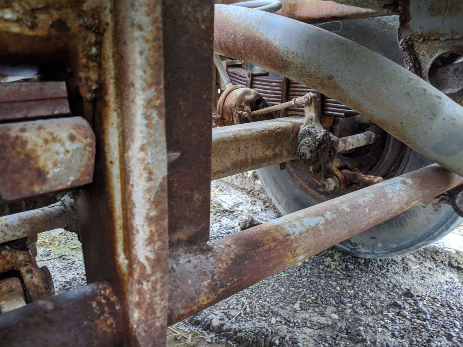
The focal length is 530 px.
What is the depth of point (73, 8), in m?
0.85
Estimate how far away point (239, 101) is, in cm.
198.5
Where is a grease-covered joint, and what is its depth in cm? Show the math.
Pixel: (315, 137)
Endpoints: (309, 93), (320, 164)
Size in pixels = √((320 − 309)² + (164 − 93)²) = 72 px
Real size ≈ 23.0 cm
Depth = focal length × real size ÷ size in pixels = 530 × 23.0 ÷ 72 = 169.3 cm
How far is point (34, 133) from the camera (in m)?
0.83
